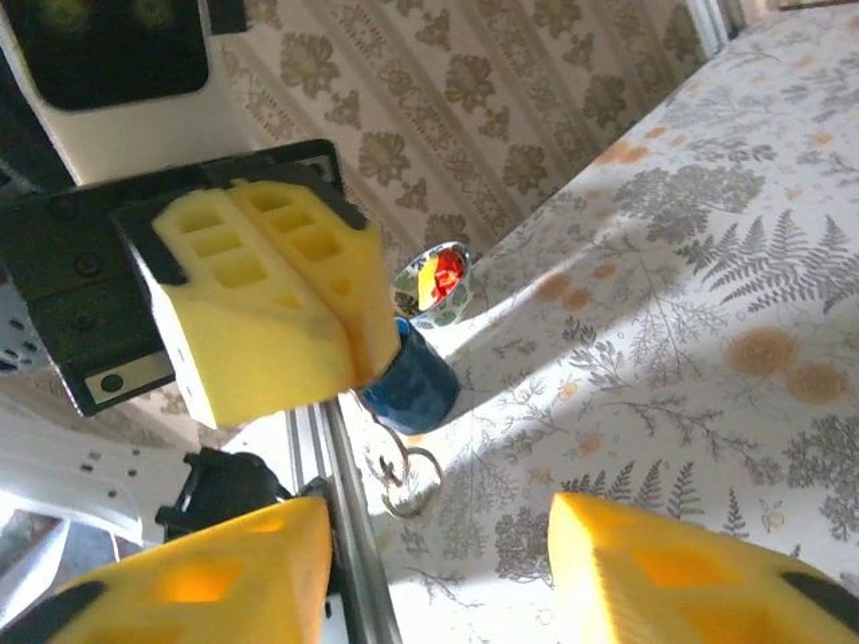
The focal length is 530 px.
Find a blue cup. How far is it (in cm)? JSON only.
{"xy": [412, 396], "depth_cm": 47.9}
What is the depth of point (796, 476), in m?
0.29
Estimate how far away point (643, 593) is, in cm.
6.0
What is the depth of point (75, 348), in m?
0.14
